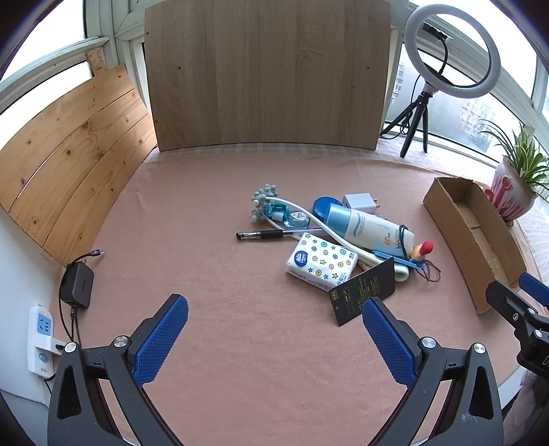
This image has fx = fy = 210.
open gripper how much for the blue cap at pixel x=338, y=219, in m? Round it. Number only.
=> 0.03
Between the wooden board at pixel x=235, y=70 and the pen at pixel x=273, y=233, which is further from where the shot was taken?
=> wooden board
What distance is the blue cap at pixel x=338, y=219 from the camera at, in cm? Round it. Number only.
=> 26
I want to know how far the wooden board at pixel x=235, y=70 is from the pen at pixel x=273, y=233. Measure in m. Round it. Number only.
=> 0.35
